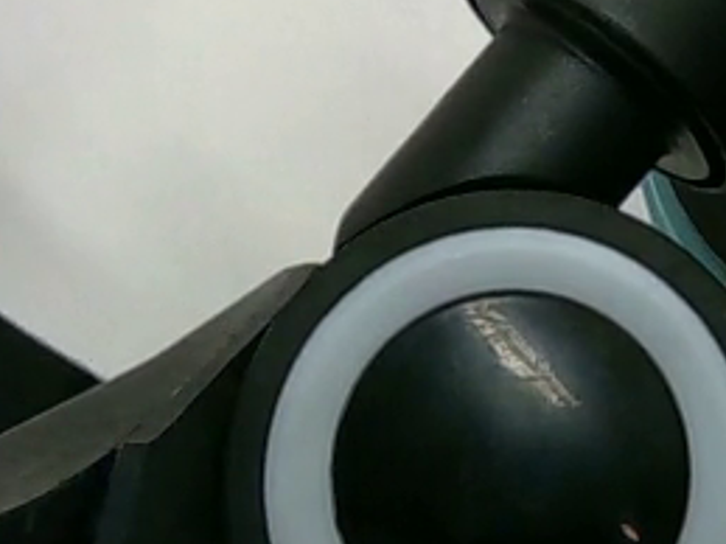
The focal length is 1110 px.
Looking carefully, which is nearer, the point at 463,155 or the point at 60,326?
the point at 463,155

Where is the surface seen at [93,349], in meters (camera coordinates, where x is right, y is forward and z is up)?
(-0.104, 0.469, -0.029)

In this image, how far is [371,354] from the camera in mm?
102

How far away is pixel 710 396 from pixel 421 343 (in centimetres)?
2.6

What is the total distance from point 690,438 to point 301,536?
35 millimetres

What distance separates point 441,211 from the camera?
0.104 metres

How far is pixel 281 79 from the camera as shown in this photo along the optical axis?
0.474 metres

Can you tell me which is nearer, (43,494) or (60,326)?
(43,494)

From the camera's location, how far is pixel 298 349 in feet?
0.342

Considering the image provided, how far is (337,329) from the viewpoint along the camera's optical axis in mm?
103

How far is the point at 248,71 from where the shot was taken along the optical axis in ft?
1.595

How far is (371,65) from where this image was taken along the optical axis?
1.472 ft

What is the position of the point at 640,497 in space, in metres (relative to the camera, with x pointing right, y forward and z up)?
(0.024, 0.095, -0.019)

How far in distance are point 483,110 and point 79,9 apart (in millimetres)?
489

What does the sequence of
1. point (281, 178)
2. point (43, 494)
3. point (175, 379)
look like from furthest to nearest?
point (281, 178)
point (175, 379)
point (43, 494)

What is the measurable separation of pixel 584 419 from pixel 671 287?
1.4 centimetres

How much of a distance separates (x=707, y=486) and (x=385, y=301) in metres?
0.033

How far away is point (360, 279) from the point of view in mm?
104

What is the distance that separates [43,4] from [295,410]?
53.2 cm

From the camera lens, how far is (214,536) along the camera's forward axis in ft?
0.345

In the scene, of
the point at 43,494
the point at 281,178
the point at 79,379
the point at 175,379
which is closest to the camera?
the point at 43,494

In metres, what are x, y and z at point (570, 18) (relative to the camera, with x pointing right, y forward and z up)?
(0.021, 0.112, 0.026)
